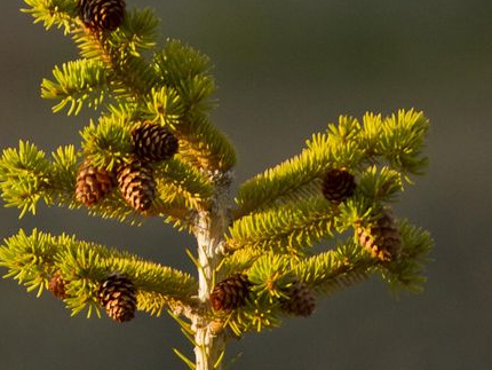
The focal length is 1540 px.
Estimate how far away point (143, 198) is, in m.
0.869
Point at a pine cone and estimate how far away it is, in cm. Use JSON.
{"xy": [137, 185], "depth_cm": 87.1}
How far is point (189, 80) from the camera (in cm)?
91.4
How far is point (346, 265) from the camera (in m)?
0.918
